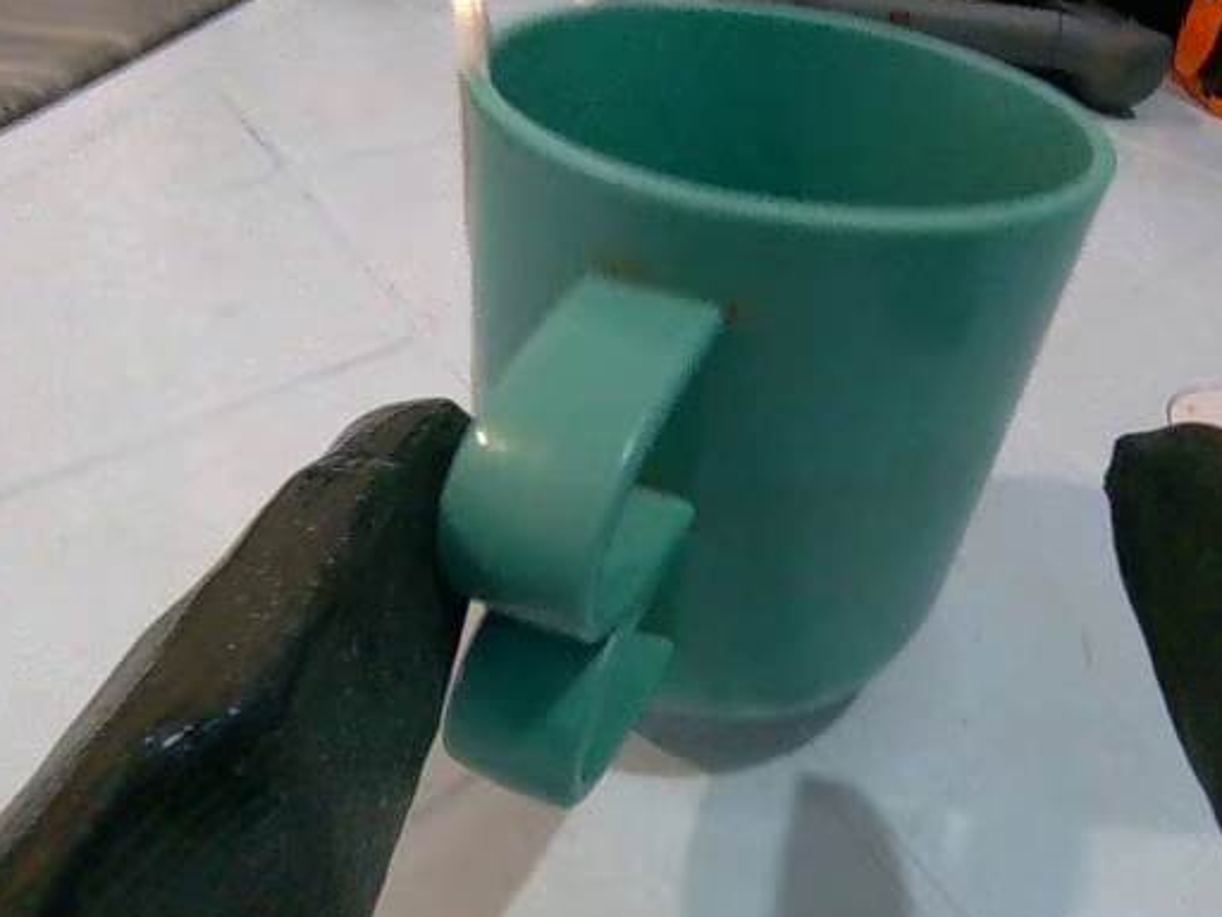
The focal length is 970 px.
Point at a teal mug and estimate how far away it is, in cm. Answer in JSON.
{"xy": [776, 235], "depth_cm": 8.8}
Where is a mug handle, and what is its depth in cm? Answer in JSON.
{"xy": [552, 533], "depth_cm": 7.8}
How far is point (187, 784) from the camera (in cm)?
5.5
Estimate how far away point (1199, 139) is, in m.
0.443
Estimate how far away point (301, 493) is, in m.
0.072
